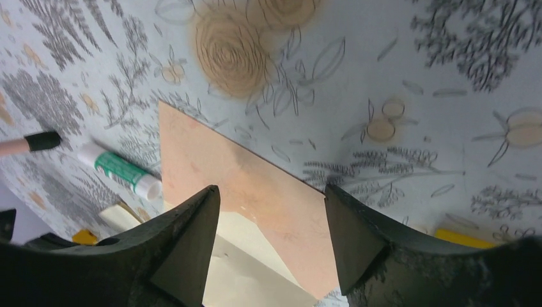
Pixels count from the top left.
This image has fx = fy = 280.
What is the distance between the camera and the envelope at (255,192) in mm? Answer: 183 mm
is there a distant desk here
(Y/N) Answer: N
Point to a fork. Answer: I don't see a fork.
